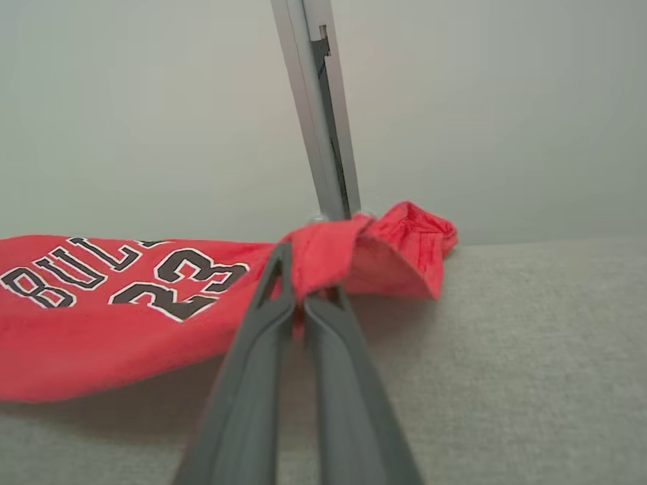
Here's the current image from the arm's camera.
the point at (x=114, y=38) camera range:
44 cm
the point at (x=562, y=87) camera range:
42 cm
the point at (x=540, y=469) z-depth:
14 cm
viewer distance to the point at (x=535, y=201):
51 cm
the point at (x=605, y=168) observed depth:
47 cm
